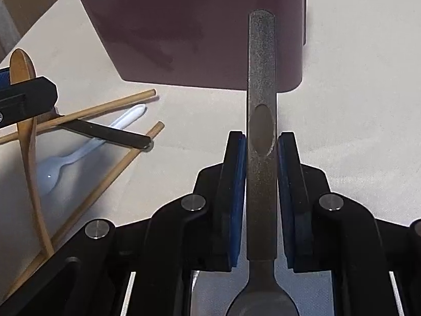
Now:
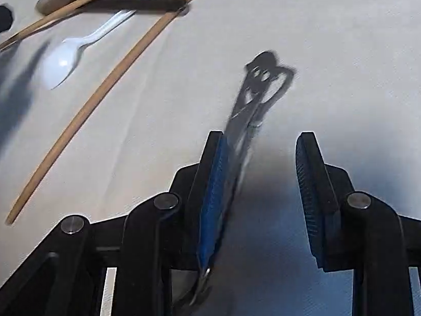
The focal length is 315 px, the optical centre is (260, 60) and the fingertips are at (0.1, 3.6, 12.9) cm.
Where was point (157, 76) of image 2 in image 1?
[127, 206]
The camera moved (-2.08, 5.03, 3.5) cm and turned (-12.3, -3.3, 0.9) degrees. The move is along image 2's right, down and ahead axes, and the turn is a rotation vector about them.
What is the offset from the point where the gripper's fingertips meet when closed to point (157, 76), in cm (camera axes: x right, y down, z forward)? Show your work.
Match in image 1: (127, 206)
Lens distortion: too large to triangulate
Depth by eye ≈ 17.4 cm
Right of the camera ≈ -5.9 cm
Down from the camera ≈ 0.9 cm
Offset = (right, down, depth) − fingertips = (-5.9, 0.9, 17.4) − (0.1, 3.6, 12.9) = (-6.0, -2.7, 4.5) cm
Between the fingers? no
